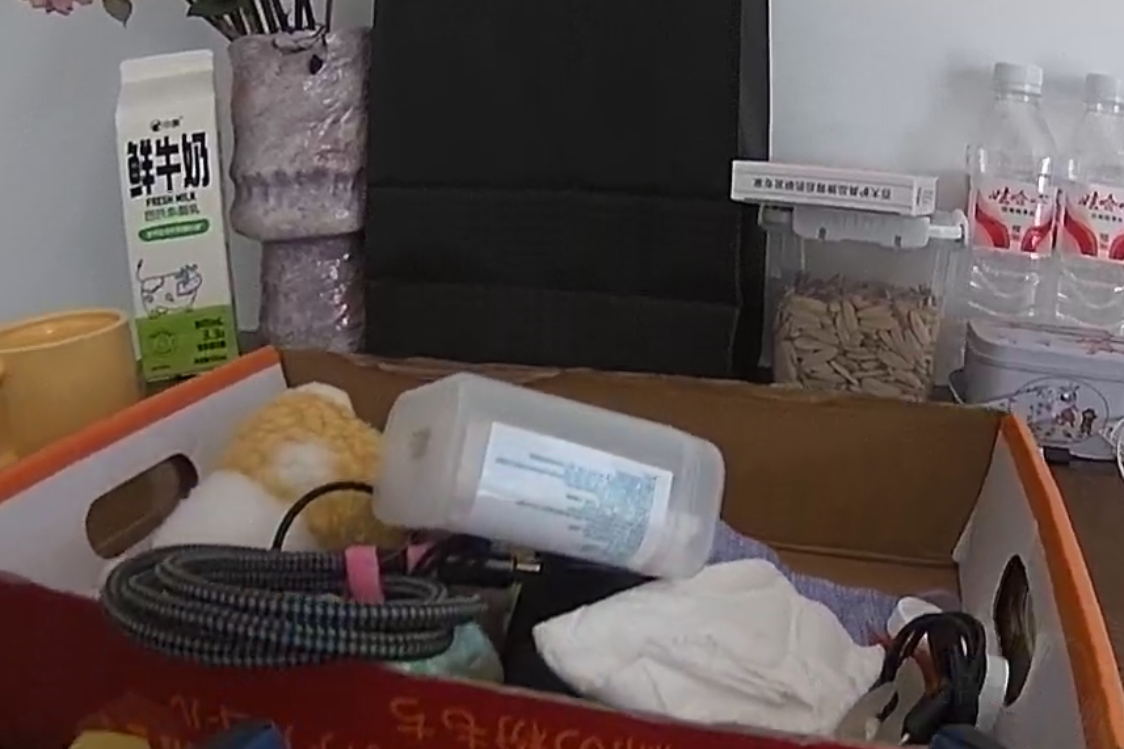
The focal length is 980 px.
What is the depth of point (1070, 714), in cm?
19.5
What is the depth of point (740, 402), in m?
0.385
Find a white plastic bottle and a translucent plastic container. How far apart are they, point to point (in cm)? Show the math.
White plastic bottle: pixel (1106, 190), depth: about 53.9 cm
Translucent plastic container: pixel (479, 457), depth: about 24.2 cm
Difference in the image plane: about 39.4 cm
Depth difference = 53.9 - 24.2 = 29.7 cm
Distance = sqrt(difference in the image plane^2 + depth difference^2) = sqrt(39.4^2 + 29.7^2) = 49.3 cm
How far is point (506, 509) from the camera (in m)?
0.248
